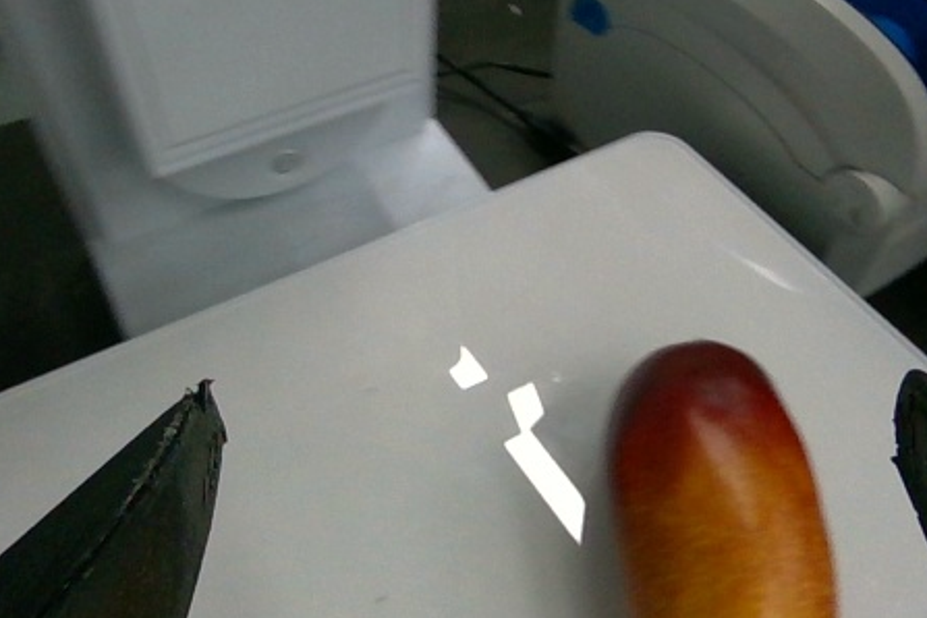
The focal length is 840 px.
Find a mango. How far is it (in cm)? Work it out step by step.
Location: (718, 527)
Edges: (619, 537), (820, 508)
Size in pixels = √((820 - 619)² + (537 - 508)²) = 203 px
Physical size ≈ 5.6 cm
Depth = focal length × physical size / size in pixels = 840 × 5.6 / 203 = 23.2 cm
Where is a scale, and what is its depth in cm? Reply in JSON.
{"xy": [262, 9], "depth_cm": 30.6}
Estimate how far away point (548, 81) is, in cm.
56.9
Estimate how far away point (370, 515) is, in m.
0.280
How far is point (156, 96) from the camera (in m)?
0.305
